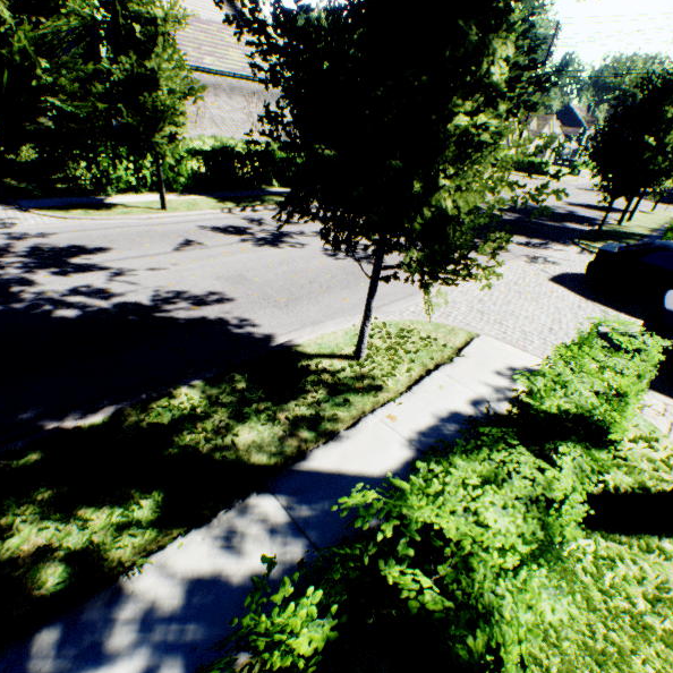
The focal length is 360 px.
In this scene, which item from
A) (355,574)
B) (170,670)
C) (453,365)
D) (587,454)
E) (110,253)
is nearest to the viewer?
(355,574)

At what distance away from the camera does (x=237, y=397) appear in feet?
16.2

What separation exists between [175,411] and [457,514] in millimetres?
3613

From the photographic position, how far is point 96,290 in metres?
7.31

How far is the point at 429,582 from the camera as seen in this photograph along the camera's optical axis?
83.5 inches

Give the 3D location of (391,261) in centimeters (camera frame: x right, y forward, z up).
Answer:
(165, 1094, 228)

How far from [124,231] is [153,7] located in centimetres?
605

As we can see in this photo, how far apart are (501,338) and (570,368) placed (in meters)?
2.71

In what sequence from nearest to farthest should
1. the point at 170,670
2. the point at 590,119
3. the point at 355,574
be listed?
the point at 355,574 → the point at 170,670 → the point at 590,119

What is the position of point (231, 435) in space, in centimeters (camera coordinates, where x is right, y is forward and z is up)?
(-127, 439, -120)

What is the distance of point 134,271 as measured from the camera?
327 inches

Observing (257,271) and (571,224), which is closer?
(257,271)

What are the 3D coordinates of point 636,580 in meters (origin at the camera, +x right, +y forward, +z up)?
(2.87, 3.56, -2.34)

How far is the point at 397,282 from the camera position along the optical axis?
9.49m

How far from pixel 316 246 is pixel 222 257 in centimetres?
307

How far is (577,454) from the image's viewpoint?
11.0 ft

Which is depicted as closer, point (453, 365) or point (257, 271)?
point (453, 365)

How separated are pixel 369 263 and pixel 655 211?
96.0 feet

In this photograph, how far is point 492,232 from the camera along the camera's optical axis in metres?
4.16

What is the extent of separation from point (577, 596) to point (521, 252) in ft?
44.1

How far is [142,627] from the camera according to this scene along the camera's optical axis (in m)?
2.73

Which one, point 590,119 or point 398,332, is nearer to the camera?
point 398,332

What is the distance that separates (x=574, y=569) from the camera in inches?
142
